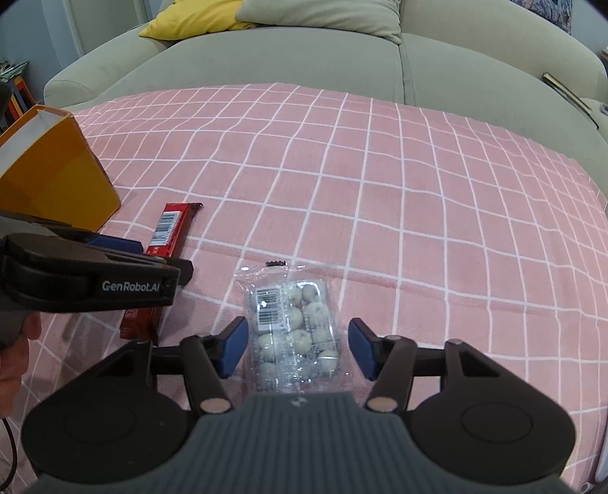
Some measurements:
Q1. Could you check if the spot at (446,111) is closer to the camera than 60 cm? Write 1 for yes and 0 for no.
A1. 1

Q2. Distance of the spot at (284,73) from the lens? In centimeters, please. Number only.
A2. 41.3

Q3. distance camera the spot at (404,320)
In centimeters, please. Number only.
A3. 17.4

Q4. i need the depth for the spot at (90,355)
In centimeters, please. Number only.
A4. 16.1

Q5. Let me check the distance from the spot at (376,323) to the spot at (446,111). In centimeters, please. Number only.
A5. 37.3

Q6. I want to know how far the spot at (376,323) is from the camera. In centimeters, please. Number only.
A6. 17.4

